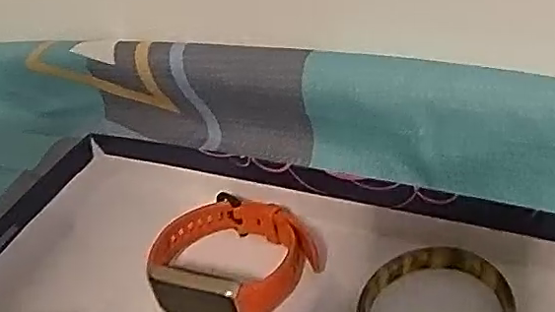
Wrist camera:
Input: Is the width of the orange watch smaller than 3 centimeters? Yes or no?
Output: No.
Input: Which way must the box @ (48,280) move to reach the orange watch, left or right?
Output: Right.
